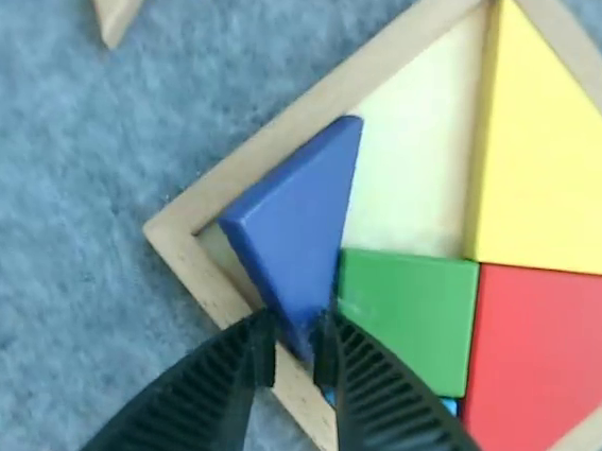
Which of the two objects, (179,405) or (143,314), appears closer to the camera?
(179,405)

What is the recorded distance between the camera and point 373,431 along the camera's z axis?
3.31 inches

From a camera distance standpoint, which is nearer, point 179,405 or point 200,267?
point 179,405

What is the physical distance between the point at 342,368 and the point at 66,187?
90 mm

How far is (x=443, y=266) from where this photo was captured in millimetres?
126

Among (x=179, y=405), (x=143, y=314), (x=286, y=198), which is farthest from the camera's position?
(x=143, y=314)

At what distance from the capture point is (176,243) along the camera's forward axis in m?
0.126

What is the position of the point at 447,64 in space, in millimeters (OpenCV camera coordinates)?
(41, -45, 134)

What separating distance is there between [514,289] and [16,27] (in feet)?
0.499

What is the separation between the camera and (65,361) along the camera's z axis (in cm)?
13.4

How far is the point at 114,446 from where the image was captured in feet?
0.263

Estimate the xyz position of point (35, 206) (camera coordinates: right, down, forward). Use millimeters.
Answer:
(-73, -5, 133)

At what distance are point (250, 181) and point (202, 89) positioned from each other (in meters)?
0.030

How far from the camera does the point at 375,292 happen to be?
125 mm

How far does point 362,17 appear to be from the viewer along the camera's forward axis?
0.136 meters

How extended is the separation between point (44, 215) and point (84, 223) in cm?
1.1

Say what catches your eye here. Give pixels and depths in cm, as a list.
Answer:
- green square (407, 304): 12.5 cm
- square wooden tray (181, 259): 12.6 cm
- blue triangle (295, 225): 11.7 cm
- tan triangle (118, 7): 12.6 cm
- yellow triangle (550, 171): 12.7 cm
- red triangle (550, 362): 12.7 cm

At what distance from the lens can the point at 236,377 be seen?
0.099m
